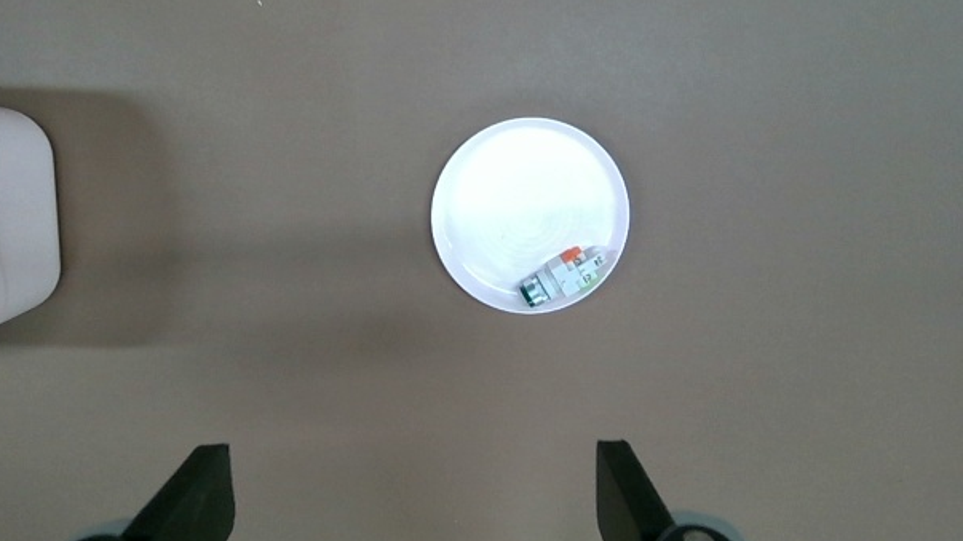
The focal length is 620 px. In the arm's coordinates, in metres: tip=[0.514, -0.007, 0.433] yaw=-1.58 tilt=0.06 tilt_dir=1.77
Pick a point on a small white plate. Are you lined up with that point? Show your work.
Small white plate: at (532, 190)
Spot straight below the gripper: (467, 232)
Offset right in the image ~ 0.063 m
Offset up in the image ~ 0.040 m
Image right, in the arm's axes = (cos(yaw), sin(yaw)) = (cos(-1.58), sin(-1.58)) = (-0.009, -1.000)
Image up, in the arm's axes = (-sin(yaw), cos(yaw)) = (1.000, -0.009)
Move = offset right * image right + offset up * image up = 0.063 * (-0.009, -1.000) + 0.040 * (1.000, -0.009) = (0.039, -0.063) m
New position = tip + move = (0.514, -0.007) + (0.039, -0.063) = (0.553, -0.070) m
Length of the move = sqrt(0.039**2 + (-0.063)**2) = 0.074 m
Lined up (within 0.02 m)? 0.074 >= 0.02, so no
